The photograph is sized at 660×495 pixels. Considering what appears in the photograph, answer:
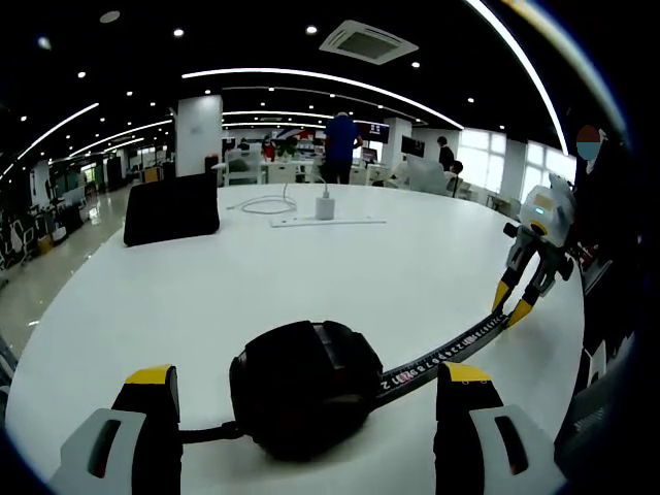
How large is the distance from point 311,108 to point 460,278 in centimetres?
655.2

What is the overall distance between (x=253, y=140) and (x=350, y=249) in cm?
606.2

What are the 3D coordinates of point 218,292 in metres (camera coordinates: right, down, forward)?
(-0.122, 0.038, 0.250)

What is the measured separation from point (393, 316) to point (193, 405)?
220mm

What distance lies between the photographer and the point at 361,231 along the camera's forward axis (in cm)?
47.2

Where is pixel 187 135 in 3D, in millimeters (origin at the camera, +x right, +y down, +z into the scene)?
(-3221, -3128, 4062)

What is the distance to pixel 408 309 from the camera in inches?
9.64

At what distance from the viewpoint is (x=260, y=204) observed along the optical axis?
0.628 meters

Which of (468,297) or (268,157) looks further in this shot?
(268,157)

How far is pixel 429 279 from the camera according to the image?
1.008ft

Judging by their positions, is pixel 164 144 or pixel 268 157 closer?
pixel 268 157

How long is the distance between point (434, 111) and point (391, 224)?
5.463 meters

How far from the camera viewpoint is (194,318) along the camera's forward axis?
0.206 metres

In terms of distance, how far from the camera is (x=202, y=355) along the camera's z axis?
16.7 centimetres

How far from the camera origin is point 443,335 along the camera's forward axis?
0.205m

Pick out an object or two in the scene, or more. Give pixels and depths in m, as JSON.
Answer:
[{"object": "case", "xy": [304, 387], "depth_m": 0.079}]

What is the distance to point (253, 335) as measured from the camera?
198 mm
